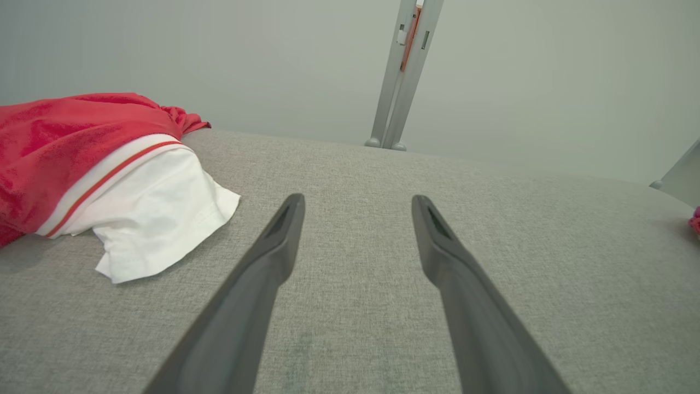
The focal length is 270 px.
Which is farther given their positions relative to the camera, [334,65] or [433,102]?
[433,102]

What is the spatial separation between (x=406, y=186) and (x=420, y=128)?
1.412ft

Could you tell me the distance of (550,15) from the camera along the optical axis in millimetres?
538

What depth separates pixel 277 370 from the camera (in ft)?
0.46

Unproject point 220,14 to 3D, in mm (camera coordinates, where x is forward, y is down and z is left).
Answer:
(517, -344, 256)

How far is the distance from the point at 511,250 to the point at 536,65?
0.57 metres

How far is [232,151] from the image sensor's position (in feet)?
1.01

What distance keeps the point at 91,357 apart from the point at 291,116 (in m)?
0.59

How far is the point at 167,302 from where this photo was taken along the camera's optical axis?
0.517 feet

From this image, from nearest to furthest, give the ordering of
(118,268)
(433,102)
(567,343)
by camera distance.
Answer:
(118,268)
(567,343)
(433,102)

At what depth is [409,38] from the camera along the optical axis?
564 millimetres

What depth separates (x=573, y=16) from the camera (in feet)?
1.77

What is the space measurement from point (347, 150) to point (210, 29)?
1.382ft

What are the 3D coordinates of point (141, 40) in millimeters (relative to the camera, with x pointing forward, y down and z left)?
(533, -306, 429)

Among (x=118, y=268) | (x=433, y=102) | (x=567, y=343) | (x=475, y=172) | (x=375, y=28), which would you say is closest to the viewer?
(x=118, y=268)

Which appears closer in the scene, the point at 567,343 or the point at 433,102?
the point at 567,343

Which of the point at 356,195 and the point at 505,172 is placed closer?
the point at 356,195

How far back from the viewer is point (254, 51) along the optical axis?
1.843 ft

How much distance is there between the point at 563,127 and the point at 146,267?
2.979ft

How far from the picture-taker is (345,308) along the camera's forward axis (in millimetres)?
173

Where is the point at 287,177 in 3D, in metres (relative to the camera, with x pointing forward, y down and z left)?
(0.276, -0.012, 0.064)

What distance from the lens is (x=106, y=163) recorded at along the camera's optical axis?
18.7 cm

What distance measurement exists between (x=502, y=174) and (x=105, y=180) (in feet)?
1.44
